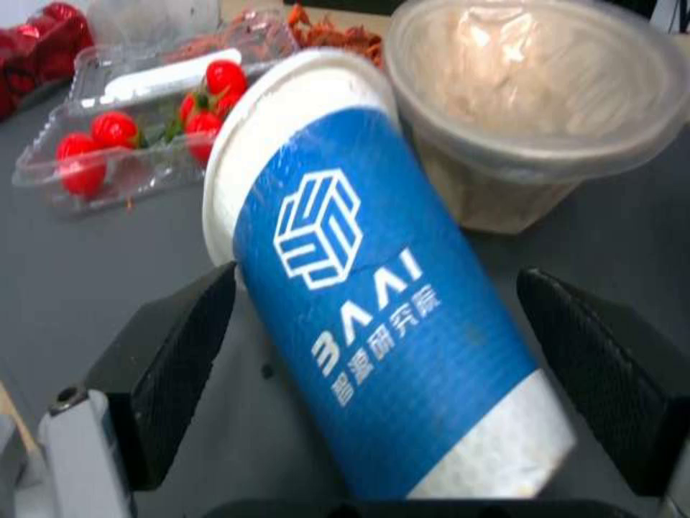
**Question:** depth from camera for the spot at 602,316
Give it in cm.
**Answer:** Depth: 8.8 centimeters.

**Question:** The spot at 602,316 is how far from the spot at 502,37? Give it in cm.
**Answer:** Roughly 23.3 centimeters.

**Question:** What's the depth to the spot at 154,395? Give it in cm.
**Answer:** It's 7.6 centimeters away.

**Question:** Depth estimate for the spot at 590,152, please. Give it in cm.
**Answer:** Looks like 13.4 centimeters.

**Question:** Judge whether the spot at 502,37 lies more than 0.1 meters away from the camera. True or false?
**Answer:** True.

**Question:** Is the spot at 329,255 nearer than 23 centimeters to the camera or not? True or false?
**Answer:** True.

